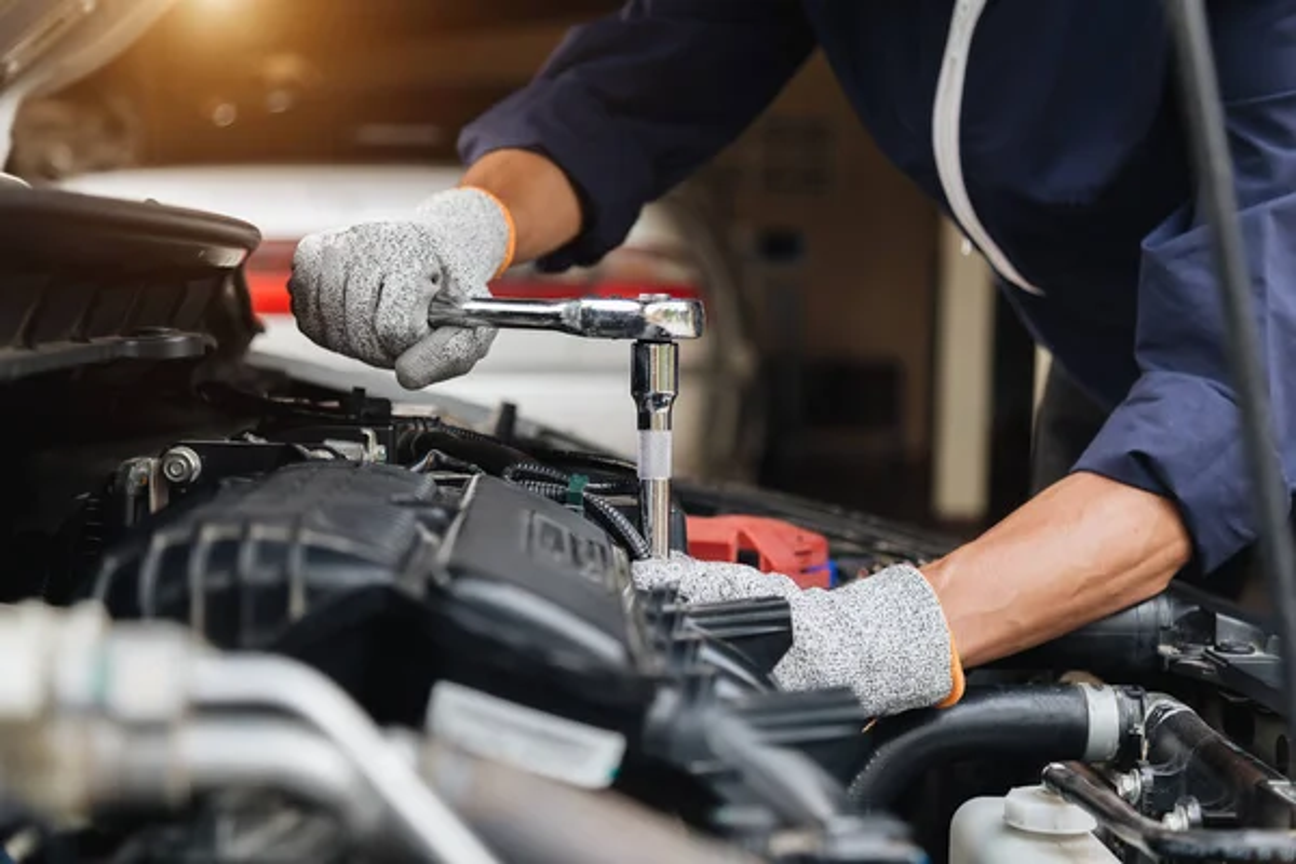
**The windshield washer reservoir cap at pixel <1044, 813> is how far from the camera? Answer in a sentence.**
The windshield washer reservoir cap at pixel <1044, 813> lies at roughly 1.35m from the camera.

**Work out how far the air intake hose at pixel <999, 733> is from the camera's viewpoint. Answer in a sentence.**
The air intake hose at pixel <999, 733> is at a depth of 1.42m.

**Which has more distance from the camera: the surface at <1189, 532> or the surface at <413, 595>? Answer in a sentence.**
Between the surface at <413, 595> and the surface at <1189, 532>, the one lying at greater depth is the surface at <1189, 532>.

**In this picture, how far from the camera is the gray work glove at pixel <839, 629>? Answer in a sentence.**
From the lens, the gray work glove at pixel <839, 629> is about 1.35m away.

